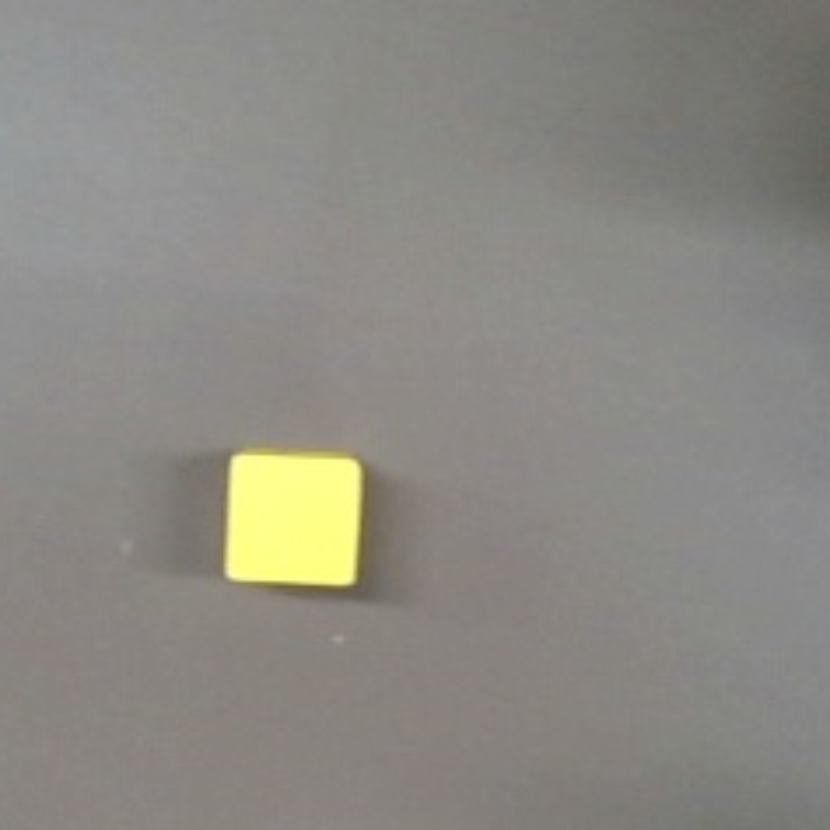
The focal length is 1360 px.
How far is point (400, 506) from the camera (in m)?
0.571
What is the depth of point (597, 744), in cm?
57.7
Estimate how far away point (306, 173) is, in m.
0.558
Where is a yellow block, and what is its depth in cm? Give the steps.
Pixel: (295, 502)
Edge pixels: (290, 581), (297, 452)
Size in the image = √((297 - 290)² + (581 - 452)²) = 129 px
Real size ≈ 5.0 cm
Distance = focal length × real size / size in the image = 1360 × 5.0 / 129 = 52.7 cm
